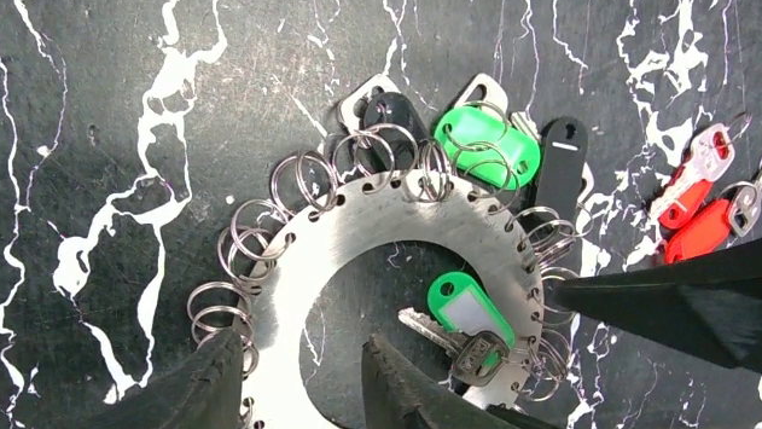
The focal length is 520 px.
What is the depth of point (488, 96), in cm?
20.2
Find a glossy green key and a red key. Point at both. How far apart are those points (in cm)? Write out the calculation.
Glossy green key: pixel (469, 125), depth ≈ 19.8 cm
Red key: pixel (703, 236), depth ≈ 24.9 cm
Offset across the image ≈ 13.5 cm
Depth offset = 24.9 - 19.8 = 5.1 cm
Straight-line distance = sqrt(offset across the image^2 + depth offset^2) = sqrt(13.5^2 + 5.1^2) = 14.4 cm
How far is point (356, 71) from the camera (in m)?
0.187
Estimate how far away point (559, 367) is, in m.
0.249
